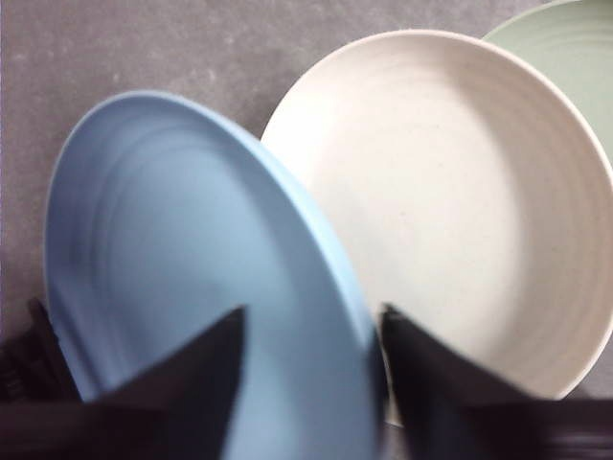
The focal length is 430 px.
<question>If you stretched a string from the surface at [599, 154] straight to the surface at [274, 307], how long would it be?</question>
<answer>0.13 m</answer>
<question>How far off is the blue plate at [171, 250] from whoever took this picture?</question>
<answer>0.18 m</answer>
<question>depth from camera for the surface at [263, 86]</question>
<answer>0.38 m</answer>
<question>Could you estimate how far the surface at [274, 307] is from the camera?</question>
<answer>0.16 m</answer>
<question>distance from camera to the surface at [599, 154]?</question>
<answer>0.16 m</answer>
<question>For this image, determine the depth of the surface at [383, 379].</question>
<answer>0.13 m</answer>
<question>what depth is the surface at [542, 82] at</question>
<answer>0.17 m</answer>
